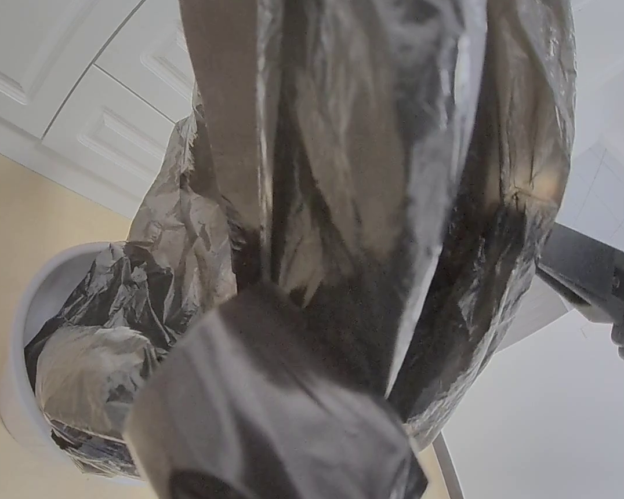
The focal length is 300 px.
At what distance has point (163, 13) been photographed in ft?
1.03

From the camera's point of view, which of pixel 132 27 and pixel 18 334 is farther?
pixel 132 27

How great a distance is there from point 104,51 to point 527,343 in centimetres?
237.8

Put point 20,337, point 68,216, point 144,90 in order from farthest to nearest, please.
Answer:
point 68,216 > point 144,90 > point 20,337

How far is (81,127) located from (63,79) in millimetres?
93

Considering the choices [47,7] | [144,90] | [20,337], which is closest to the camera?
[20,337]

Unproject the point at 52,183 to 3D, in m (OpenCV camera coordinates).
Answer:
(-0.504, -0.133, 0.449)

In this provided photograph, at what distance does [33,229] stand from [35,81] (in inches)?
9.79

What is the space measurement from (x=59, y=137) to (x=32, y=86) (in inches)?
4.08

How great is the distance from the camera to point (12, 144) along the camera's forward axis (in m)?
0.35

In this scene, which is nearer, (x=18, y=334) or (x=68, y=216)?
(x=18, y=334)

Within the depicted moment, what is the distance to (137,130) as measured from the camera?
443mm

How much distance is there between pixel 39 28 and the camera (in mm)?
249

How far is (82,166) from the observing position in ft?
1.48

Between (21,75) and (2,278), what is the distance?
0.32 meters

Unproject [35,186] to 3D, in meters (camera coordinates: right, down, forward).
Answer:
(-0.512, -0.120, 0.411)

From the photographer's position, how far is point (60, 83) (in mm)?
323

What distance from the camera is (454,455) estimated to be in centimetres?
165.3

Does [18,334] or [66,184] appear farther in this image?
[66,184]

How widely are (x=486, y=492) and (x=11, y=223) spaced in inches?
98.62

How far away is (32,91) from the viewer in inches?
12.19

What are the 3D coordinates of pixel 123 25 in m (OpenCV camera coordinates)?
(-0.252, -0.317, 0.304)

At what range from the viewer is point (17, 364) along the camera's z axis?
133 millimetres
